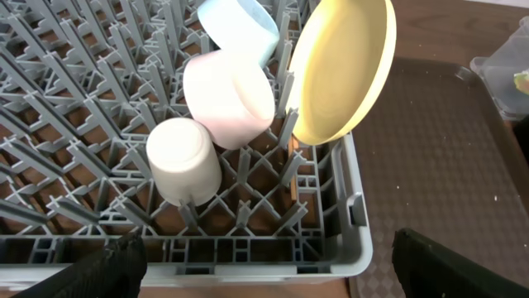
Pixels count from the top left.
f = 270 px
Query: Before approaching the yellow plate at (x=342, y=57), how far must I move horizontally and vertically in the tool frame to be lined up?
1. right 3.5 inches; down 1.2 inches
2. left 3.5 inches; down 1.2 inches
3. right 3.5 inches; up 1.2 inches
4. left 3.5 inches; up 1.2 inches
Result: 3.
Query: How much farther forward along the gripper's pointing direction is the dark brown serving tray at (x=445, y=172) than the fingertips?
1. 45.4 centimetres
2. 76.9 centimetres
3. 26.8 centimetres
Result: 3.
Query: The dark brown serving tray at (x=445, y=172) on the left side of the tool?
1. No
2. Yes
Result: 1.
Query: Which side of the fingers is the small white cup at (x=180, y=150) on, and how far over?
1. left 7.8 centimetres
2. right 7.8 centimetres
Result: 1.
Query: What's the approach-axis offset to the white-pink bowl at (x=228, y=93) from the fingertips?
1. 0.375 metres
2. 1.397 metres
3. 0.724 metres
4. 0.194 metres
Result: 4.
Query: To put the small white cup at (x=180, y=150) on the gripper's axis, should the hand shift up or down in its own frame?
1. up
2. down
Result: 2.
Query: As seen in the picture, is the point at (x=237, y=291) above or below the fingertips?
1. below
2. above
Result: 1.
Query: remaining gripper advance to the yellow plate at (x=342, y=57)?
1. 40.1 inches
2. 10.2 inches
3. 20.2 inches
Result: 2.
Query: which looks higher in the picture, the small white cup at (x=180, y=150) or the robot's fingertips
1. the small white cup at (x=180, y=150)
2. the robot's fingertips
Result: 1.
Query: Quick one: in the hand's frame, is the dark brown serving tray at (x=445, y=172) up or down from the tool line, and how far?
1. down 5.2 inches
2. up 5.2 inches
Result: 1.
